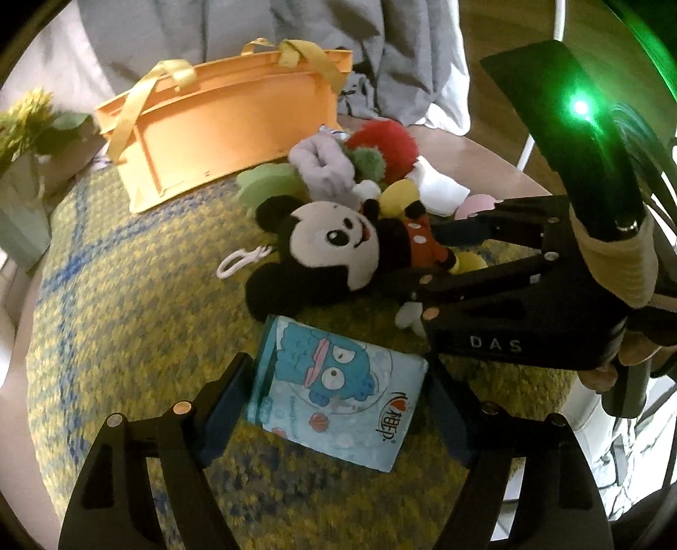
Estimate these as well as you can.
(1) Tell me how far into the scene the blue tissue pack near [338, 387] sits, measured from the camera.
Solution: 97 millimeters
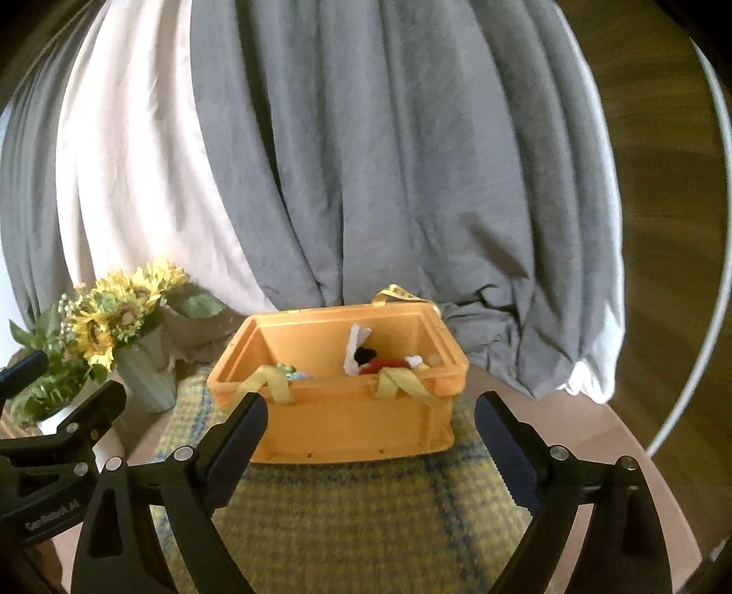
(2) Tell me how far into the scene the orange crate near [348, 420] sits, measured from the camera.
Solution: 308 millimeters
